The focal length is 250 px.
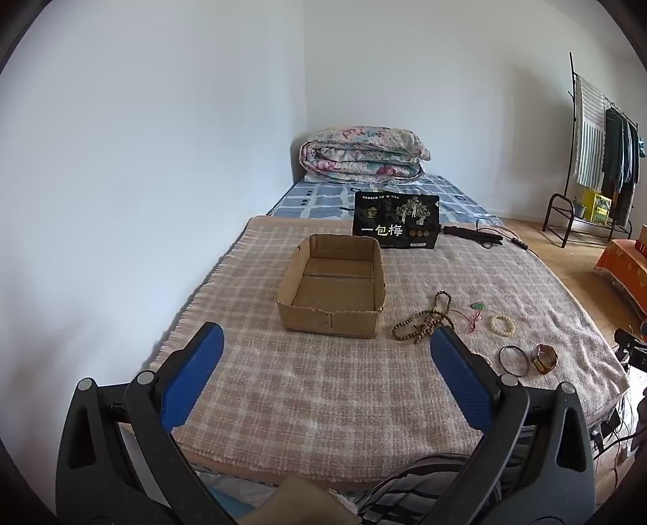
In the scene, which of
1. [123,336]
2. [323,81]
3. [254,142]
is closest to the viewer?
[123,336]

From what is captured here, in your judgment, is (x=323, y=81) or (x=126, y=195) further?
(x=323, y=81)

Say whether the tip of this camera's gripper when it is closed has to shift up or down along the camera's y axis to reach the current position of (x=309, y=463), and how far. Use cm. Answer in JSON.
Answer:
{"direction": "down", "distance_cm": 20.8}

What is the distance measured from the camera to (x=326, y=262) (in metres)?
0.59

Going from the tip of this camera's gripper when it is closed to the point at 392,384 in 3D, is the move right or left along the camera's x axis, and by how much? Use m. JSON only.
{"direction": "right", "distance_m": 0.096}

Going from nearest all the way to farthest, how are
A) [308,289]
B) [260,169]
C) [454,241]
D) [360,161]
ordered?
[308,289], [454,241], [260,169], [360,161]

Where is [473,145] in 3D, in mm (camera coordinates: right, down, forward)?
(1171, -863, 1577)

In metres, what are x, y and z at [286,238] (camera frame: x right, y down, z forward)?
(-0.112, -0.050, 0.723)

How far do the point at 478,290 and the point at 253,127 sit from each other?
2.753 feet

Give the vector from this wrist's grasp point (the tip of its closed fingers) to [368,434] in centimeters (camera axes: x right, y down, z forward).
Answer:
(5.4, 18.9, 11.8)

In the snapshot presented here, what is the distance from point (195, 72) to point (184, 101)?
0.282 feet

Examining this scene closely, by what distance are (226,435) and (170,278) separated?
0.32 meters

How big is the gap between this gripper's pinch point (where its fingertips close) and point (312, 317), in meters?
0.25

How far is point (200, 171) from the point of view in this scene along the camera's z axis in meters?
0.50

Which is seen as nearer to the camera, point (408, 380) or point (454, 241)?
point (408, 380)

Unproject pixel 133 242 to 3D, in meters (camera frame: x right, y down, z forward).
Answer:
(-0.311, -0.021, 0.318)

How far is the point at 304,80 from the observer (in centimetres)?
145.4

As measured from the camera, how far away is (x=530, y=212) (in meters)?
1.74

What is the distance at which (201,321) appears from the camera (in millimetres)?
422

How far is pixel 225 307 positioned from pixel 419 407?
1.263ft

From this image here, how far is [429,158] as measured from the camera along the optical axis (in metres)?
1.29

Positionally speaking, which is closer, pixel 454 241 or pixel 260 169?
pixel 454 241

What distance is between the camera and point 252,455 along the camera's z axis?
22.1 centimetres

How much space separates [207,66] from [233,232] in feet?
1.56

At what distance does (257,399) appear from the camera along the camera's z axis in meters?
0.29

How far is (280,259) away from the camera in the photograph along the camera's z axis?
615 millimetres

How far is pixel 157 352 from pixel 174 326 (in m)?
0.07
